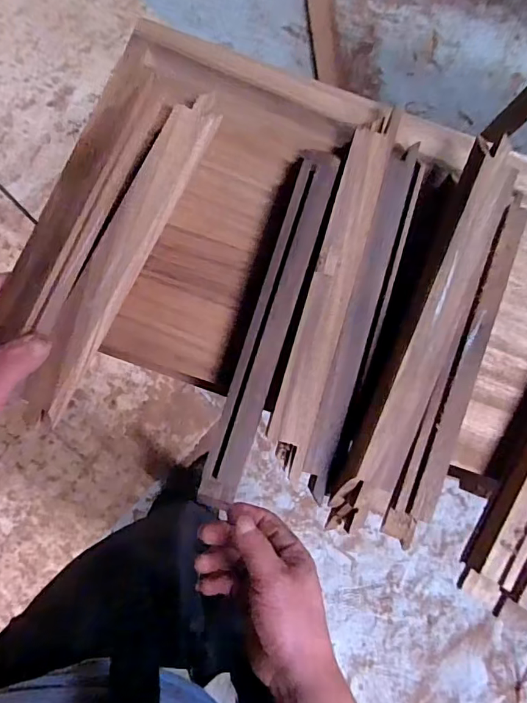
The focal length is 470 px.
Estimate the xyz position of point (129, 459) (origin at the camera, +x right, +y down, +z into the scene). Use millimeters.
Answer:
(-342, 276, 1212)

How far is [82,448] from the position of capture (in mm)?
1198

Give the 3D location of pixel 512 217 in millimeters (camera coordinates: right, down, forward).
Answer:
(217, -116, 413)

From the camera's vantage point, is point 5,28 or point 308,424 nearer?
point 308,424

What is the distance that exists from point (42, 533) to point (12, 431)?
0.866ft

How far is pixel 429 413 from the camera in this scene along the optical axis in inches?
15.40

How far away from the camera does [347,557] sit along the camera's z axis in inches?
49.43

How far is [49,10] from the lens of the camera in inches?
49.92

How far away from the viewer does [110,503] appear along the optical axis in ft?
3.92

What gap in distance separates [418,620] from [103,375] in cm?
104.9

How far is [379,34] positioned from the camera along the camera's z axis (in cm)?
139.0

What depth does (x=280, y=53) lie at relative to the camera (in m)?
1.39

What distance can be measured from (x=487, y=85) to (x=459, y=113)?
11.4cm

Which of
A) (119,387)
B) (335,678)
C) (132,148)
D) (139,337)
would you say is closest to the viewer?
(335,678)

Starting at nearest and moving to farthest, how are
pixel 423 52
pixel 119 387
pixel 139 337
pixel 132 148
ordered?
pixel 132 148
pixel 139 337
pixel 119 387
pixel 423 52

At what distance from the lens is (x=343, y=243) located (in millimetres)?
406

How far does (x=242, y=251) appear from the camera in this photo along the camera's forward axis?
43.1cm

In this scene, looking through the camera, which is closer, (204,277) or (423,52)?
(204,277)

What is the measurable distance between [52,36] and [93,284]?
4.093 ft

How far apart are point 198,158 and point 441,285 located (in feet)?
0.76

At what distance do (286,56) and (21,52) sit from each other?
0.73m

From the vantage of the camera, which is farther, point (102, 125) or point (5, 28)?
point (5, 28)

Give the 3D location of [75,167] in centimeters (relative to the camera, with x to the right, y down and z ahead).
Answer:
(-14.0, -13.8, 35.5)
